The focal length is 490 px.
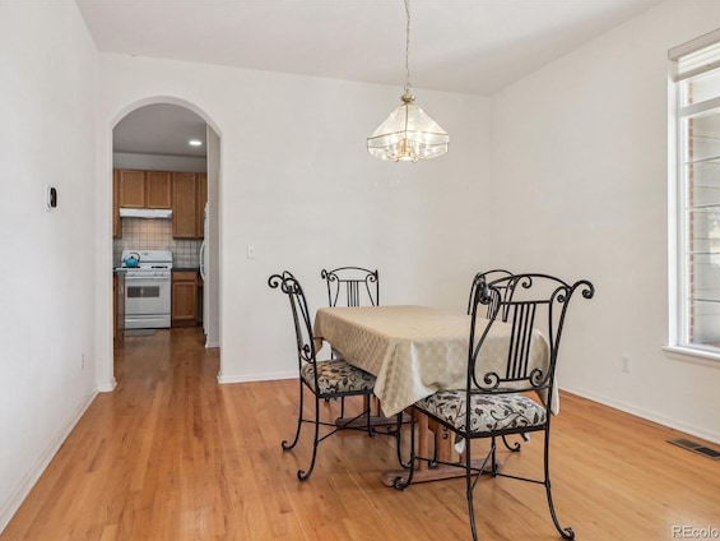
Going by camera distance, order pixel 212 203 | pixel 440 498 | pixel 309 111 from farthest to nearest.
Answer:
pixel 212 203
pixel 309 111
pixel 440 498

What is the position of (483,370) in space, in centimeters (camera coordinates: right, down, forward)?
(52, 42, 205)

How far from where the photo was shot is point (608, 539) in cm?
184

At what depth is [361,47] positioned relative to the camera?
12.6 feet

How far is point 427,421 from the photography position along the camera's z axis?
2356mm

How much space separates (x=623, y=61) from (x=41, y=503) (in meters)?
4.30

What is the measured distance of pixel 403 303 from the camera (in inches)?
187

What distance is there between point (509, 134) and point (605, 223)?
60.4 inches

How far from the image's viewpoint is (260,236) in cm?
427

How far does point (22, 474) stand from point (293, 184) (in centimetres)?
297

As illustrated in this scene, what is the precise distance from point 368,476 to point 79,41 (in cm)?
327

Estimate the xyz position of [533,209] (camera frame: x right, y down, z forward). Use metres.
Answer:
(1.56, -0.54, 4.43)

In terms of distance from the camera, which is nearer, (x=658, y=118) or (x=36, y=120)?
(x=36, y=120)

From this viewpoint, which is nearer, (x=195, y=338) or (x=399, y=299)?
(x=399, y=299)

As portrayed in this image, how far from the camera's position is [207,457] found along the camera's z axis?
253 cm

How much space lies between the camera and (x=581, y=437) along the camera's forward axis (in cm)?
293

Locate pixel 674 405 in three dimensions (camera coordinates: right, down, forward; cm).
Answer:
(199, 85, 314)

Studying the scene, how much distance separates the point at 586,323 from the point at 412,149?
84.1 inches

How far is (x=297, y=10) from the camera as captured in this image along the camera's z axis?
323 cm

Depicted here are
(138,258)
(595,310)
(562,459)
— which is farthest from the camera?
(138,258)

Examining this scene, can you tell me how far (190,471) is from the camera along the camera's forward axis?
2353mm

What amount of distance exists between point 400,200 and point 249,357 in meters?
2.04

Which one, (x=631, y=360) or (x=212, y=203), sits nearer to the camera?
(x=631, y=360)
